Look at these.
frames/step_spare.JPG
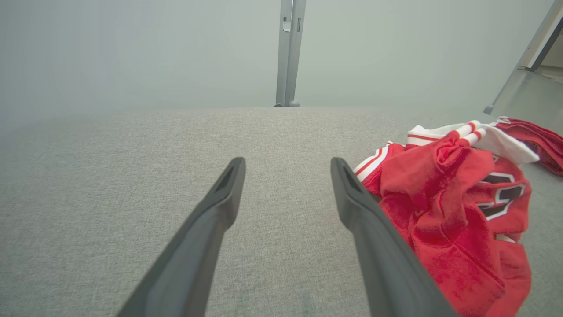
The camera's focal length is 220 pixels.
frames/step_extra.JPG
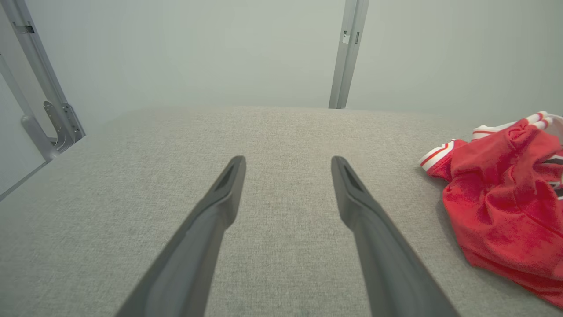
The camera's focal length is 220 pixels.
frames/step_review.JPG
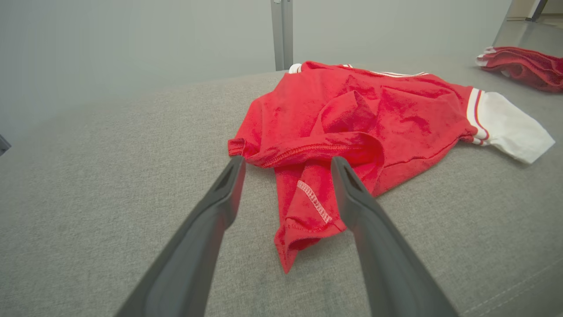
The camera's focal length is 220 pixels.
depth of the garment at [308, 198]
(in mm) 171 mm
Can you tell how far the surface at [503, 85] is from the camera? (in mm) 370 mm
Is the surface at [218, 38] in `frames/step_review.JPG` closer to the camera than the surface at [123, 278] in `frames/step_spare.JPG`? no
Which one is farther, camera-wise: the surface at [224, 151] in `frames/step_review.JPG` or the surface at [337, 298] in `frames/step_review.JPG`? the surface at [224, 151] in `frames/step_review.JPG`
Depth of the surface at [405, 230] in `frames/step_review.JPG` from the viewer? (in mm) 183 mm
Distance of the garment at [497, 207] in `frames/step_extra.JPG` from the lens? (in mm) 181 mm
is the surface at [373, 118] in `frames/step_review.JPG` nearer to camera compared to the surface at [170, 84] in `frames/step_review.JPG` yes
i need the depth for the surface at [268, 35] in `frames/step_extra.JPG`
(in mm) 670 mm
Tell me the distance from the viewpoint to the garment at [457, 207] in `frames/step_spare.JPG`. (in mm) 141 mm
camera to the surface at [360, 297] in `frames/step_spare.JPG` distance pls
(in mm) 170 mm
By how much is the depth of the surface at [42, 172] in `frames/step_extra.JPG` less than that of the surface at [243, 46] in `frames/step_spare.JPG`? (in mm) 357 mm
